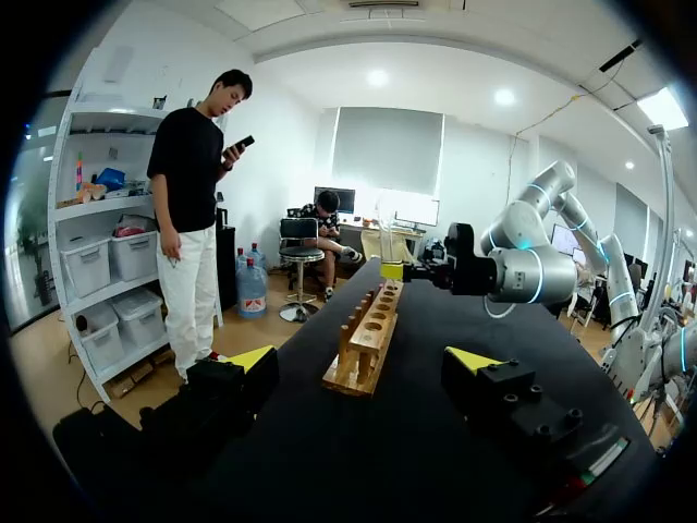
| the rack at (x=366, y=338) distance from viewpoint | 0.8 ft |
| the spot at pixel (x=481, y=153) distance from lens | 8.1 ft |
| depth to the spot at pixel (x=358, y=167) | 9.7 ft |
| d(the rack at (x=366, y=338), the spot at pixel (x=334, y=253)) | 6.6 ft |
